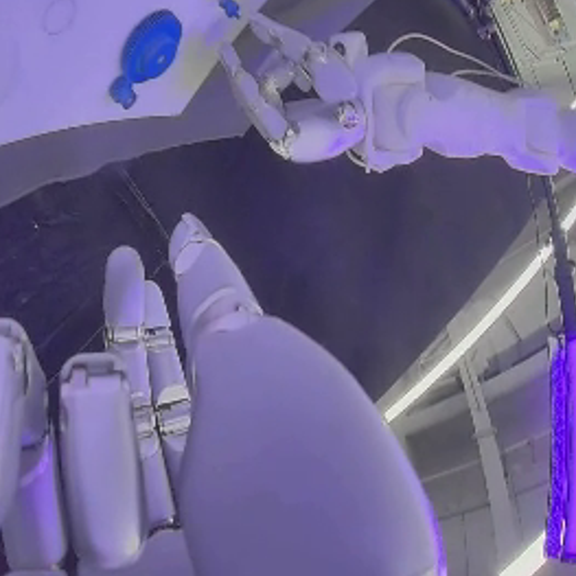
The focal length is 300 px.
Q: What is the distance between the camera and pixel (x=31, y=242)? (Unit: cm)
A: About 56.1 cm
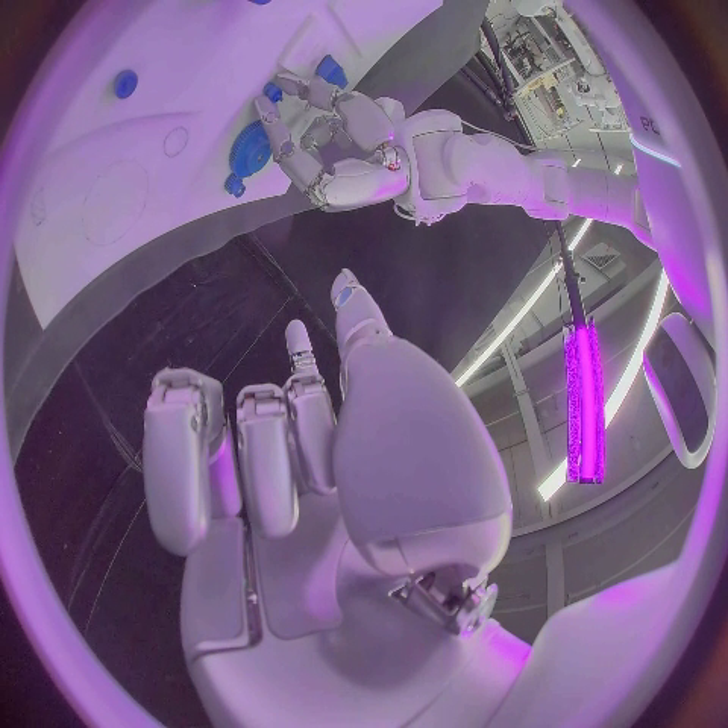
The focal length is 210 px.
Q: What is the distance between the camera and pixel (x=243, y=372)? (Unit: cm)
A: About 69.9 cm
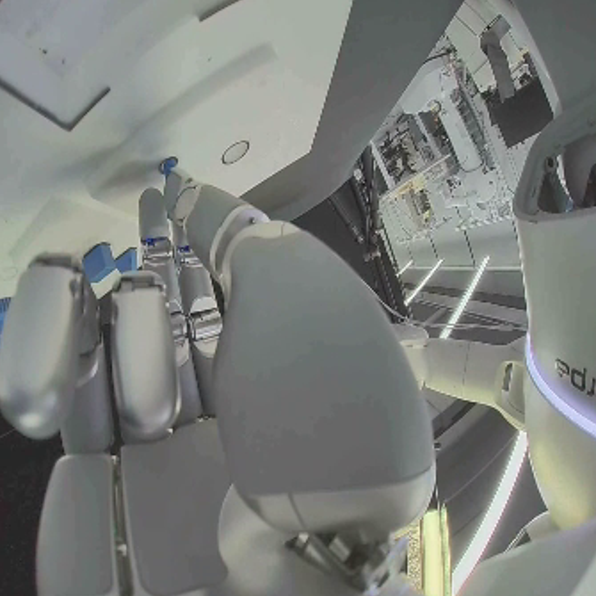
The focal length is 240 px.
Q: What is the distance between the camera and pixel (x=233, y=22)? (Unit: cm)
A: About 6.5 cm
